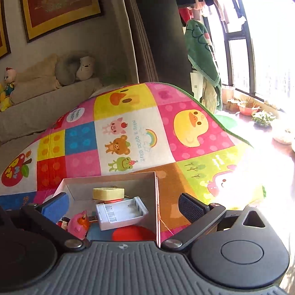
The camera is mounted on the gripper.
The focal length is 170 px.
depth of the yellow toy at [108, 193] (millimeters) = 272
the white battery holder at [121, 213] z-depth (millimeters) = 247
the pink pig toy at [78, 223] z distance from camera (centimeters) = 24.6
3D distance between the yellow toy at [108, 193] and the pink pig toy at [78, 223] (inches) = 2.8
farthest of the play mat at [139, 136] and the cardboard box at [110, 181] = play mat
